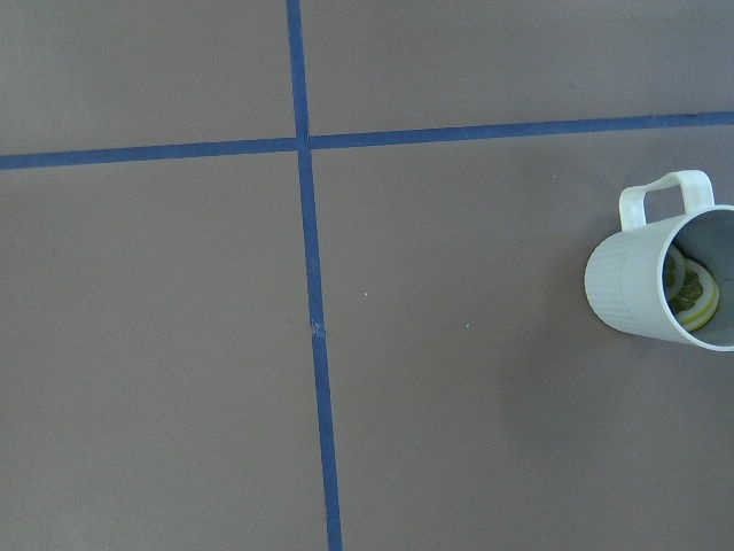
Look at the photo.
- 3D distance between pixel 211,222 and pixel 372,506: 234 mm.
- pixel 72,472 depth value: 369 mm.
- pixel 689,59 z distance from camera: 409 mm.
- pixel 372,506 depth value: 383 mm.
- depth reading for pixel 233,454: 377 mm.
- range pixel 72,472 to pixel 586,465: 367 mm.
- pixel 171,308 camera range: 377 mm.
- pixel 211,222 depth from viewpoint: 381 mm.
